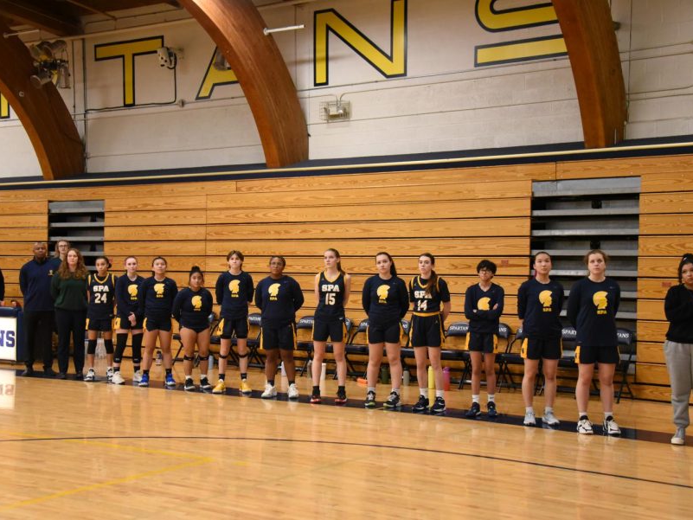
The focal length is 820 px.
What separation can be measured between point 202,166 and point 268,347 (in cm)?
551

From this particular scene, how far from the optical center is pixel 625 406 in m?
9.34

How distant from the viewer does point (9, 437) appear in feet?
22.4

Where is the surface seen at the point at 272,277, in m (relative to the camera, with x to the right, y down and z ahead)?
(-0.83, 0.20, 9.31)

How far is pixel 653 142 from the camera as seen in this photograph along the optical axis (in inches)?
393

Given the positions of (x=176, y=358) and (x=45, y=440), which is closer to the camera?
(x=45, y=440)

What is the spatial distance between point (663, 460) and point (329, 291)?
3.97 m

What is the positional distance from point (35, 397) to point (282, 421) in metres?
3.20

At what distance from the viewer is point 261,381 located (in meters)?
10.9

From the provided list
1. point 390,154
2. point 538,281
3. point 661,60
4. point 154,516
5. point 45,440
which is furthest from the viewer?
point 390,154

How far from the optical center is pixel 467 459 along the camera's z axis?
6.22 m

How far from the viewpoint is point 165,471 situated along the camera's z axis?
567 cm

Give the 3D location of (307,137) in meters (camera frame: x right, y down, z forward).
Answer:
(-0.62, -1.94, 12.98)

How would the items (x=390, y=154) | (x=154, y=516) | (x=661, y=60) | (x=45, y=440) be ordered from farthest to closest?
(x=390, y=154), (x=661, y=60), (x=45, y=440), (x=154, y=516)

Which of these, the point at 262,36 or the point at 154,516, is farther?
the point at 262,36

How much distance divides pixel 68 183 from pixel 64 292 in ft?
15.0

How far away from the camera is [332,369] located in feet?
39.7

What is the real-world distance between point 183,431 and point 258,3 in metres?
8.12

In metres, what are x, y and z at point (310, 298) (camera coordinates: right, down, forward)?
(-0.55, 0.59, 12.35)

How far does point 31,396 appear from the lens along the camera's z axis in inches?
365

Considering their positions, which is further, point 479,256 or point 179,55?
point 179,55

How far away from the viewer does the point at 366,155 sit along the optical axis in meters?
12.4

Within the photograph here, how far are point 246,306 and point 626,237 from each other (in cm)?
479
